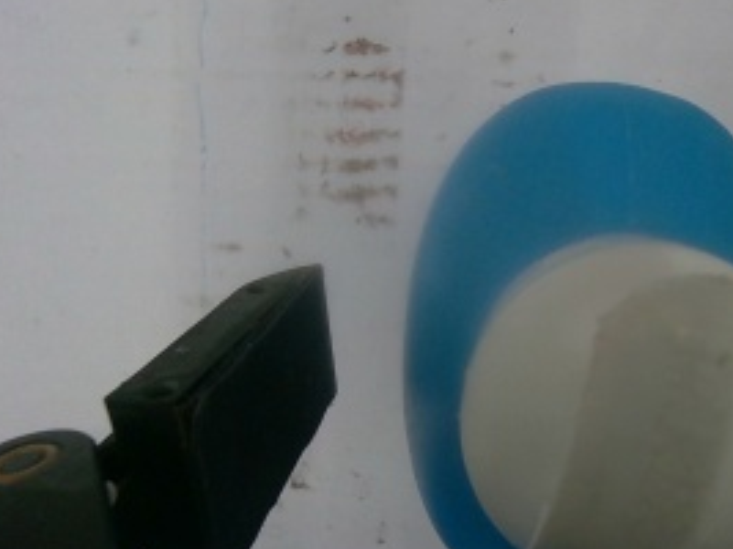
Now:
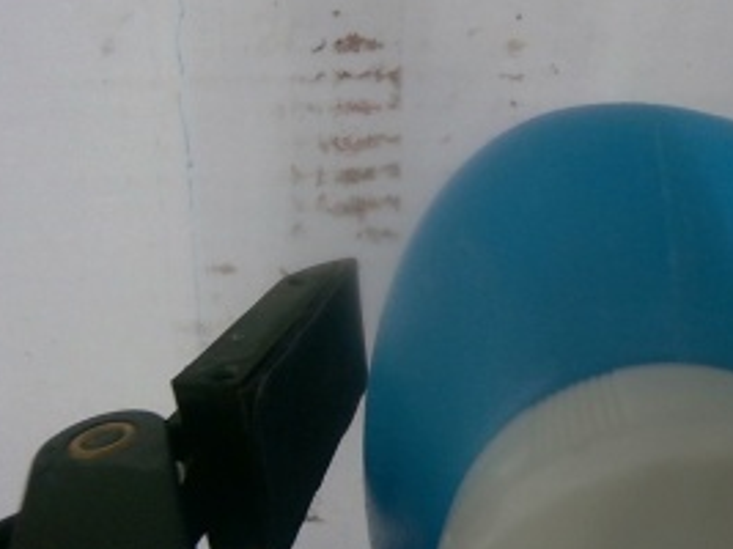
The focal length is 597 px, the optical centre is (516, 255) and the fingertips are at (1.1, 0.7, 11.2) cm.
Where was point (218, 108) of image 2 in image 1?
[233, 99]
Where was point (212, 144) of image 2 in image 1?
[226, 131]
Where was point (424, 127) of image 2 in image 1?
[422, 125]
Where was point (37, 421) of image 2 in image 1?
[37, 382]
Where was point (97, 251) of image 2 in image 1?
[110, 225]
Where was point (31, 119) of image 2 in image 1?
[56, 101]
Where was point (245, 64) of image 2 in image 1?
[261, 60]
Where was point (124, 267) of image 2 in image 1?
[136, 241]
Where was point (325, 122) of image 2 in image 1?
[331, 116]
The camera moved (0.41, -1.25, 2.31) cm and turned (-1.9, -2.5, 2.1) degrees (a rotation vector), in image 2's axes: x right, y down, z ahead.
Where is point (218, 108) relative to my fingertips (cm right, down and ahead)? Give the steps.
Same point in image 1: (233, 99)
Lens distortion: small
Without the rotation = (233, 99) rotated by (1.9, 2.5, -2.1) degrees = (256, 91)
Shift in x = 256 - 218 = 38 px
Pixels from centre = 256 - 516 = -260 px
Depth = (focal length * move right - pixels from centre * move ahead) / shift = (597 * 0.41 - (-260) * 2.31) / 38 = (244.77 - (-600.6)) / 38 = 845.37 / 38 = 22.2 cm
Right of the camera = (x - centre x) * depth / focal length = (218 - 516) * 22.2 / 597 = -11.1 cm
Down from the camera = (y - centre y) * depth / focal length = (108 - 255) * 22.2 / 597 = -5.5 cm
Offset = (right, down, depth) - fingertips = (-11.1, -5.5, 22.2) - (1.1, 0.7, 11.2) = (-12.2, -6.2, 11.0) cm
Would closing now pinch that exact spot? no
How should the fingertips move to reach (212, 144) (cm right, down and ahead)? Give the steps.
Same point in image 1: (226, 131)
Lens distortion: small
Without the rotation = (226, 131) rotated by (1.9, 2.5, -2.1) degrees = (251, 123)
Shift in x = 251 - 212 = 39 px
Pixels from centre = 251 - 516 = -265 px
Depth = (focal length * move right - pixels from centre * move ahead) / shift = (597 * 0.41 - (-265) * 2.31) / 39 = (244.77 - (-612.15)) / 39 = 856.92 / 39 = 22.0 cm
Right of the camera = (x - centre x) * depth / focal length = (212 - 516) * 22.0 / 597 = -11.2 cm
Down from the camera = (y - centre y) * depth / focal length = (144 - 255) * 22.0 / 597 = -4.1 cm
Offset = (right, down, depth) - fingertips = (-11.2, -4.1, 22.0) - (1.1, 0.7, 11.2) = (-12.3, -4.8, 10.8) cm
Would closing now pinch that exact spot? no
